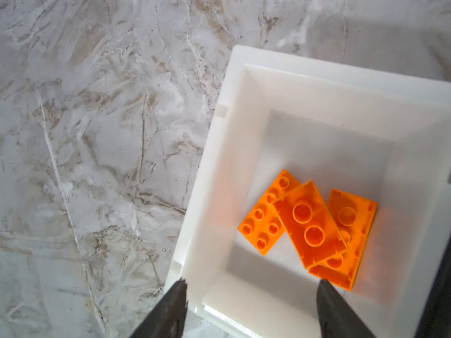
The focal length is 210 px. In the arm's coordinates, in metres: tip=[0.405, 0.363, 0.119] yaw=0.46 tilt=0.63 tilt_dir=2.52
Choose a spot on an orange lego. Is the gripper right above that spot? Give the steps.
Orange lego: pixel (261, 228)
Where the gripper would land: (285, 241)
Offset right in the image ~ -0.017 m
Offset up in the image ~ 0.012 m
Image right, in the arm's axes = (cos(yaw), sin(yaw)) = (cos(0.46), sin(0.46)) = (0.896, 0.444)
Image up, in the arm's axes = (-sin(yaw), cos(yaw)) = (-0.444, 0.896)
Move = offset right * image right + offset up * image up = -0.017 * (0.896, 0.444) + 0.012 * (-0.444, 0.896) = (-0.021, 0.003) m
Goal = tip + move = (0.405, 0.363) + (-0.021, 0.003) = (0.384, 0.366) m
Distance to move = sqrt((-0.021)**2 + 0.003**2) = 0.021 m
Lined up (within 0.02 m)? 0.021 >= 0.02, so no
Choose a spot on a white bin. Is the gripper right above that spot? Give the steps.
White bin: pixel (381, 135)
Where the gripper would land: (285, 241)
Offset right in the image ~ 0.074 m
Offset up in the image ~ 0.079 m
Image right, in the arm's axes = (cos(yaw), sin(yaw)) = (cos(0.46), sin(0.46)) = (0.896, 0.444)
Image up, in the arm's axes = (-sin(yaw), cos(yaw)) = (-0.444, 0.896)
Move = offset right * image right + offset up * image up = 0.074 * (0.896, 0.444) + 0.079 * (-0.444, 0.896) = (0.031, 0.104) m
Goal = tip + move = (0.405, 0.363) + (0.031, 0.104) = (0.436, 0.467) m
Distance to move = sqrt(0.031**2 + 0.104**2) = 0.109 m
Lined up (within 0.02 m)? 0.109 >= 0.02, so no
